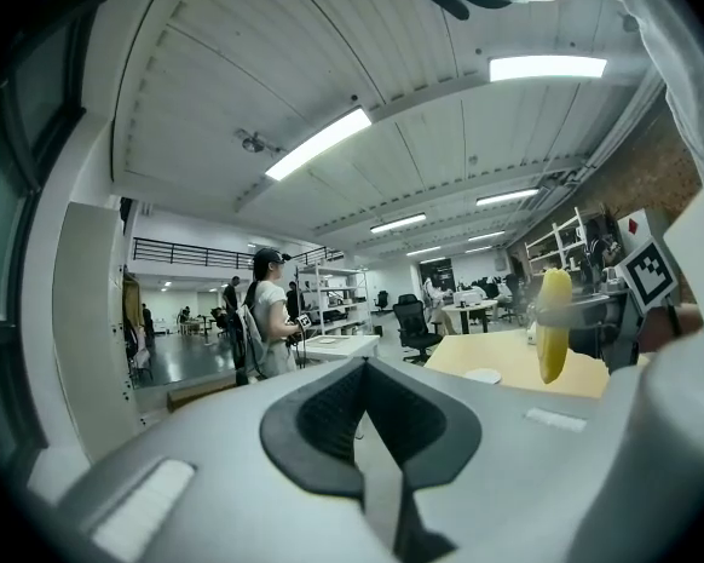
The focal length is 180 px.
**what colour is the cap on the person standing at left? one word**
Black

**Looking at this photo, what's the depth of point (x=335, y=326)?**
3.86 m

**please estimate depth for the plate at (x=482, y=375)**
0.62 m

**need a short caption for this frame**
Fisheye wrist view of a gripper holding a banana in a workshop

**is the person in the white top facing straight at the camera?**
No, they're side-on

